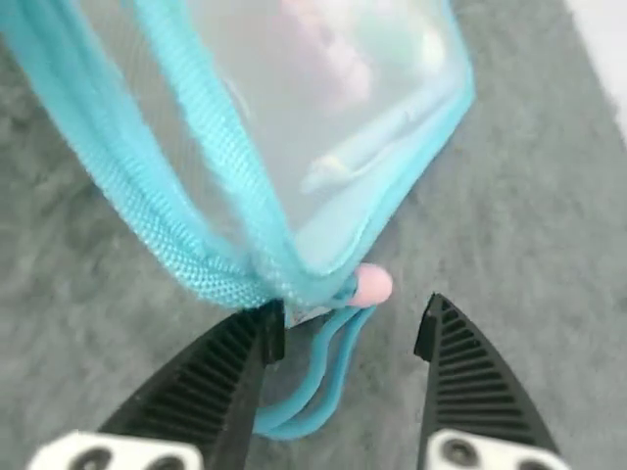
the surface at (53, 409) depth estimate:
6 inches
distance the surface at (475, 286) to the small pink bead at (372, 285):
3 inches
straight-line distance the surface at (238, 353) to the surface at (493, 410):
2 inches
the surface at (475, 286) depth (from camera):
10 inches
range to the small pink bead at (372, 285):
7 inches
